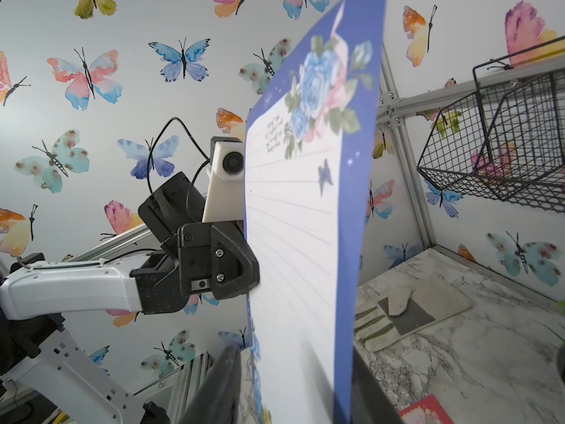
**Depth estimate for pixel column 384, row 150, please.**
about 76.0 centimeters

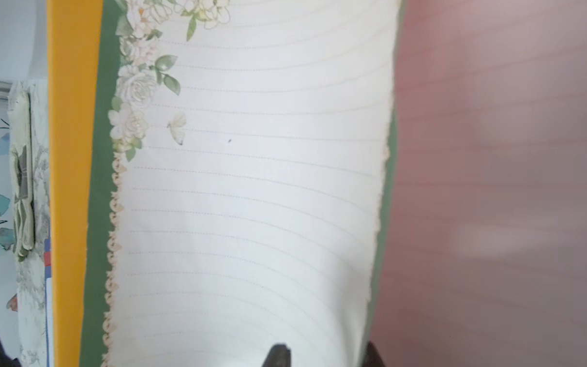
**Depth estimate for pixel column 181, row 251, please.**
about 13.7 centimeters

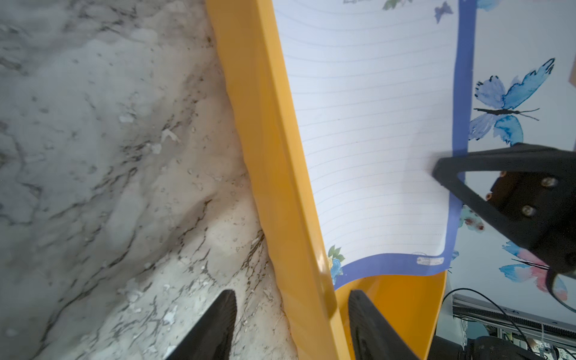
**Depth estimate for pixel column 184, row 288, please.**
about 11.7 centimeters

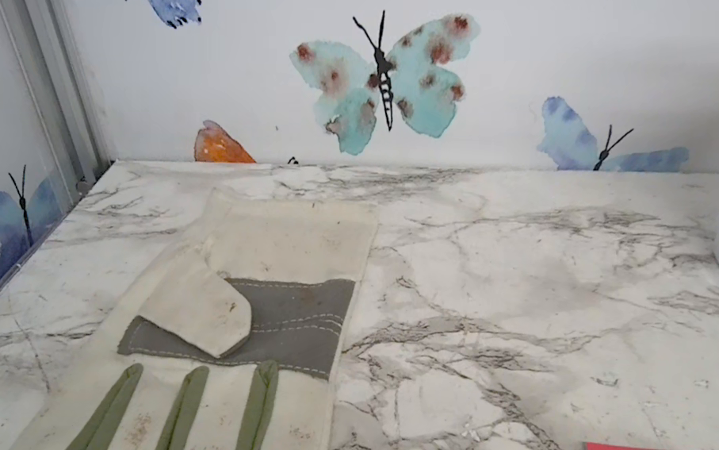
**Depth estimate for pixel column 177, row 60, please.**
about 47.4 centimeters

